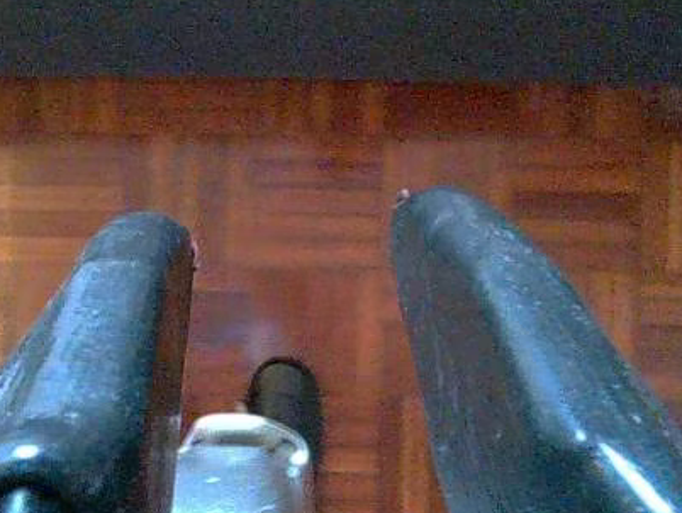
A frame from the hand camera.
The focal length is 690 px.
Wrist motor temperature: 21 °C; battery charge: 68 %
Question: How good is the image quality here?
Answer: Grainy and a bit blurry.

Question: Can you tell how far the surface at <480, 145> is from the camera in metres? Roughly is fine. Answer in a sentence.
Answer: Relative to the camera, the surface at <480, 145> sits at a depth of 0.69 m.

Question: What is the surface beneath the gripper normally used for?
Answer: It is a floor, which is normally used for walking and standing furniture on.

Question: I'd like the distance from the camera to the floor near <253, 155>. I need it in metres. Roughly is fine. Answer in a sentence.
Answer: The camera is separated from the floor near <253, 155> by 0.67 m.

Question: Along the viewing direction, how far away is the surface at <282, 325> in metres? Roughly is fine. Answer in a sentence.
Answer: The surface at <282, 325> lies at roughly 0.67 m from the camera.

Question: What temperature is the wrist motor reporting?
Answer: The wrist motor is reporting 21 °C.

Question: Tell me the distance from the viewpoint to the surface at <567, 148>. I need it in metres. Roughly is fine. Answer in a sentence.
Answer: In this image, the depth of the surface at <567, 148> is roughly 0.70 m.

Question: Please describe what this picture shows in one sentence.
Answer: Two dark, shiny gripper fingers reach out over a reddish-brown wooden parquet floor, with a silvery piece and a dark rounded part between them near the bottom and a dark band across the top.

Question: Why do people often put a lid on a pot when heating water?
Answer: A lid keeps the heat in, so the water boils sooner.

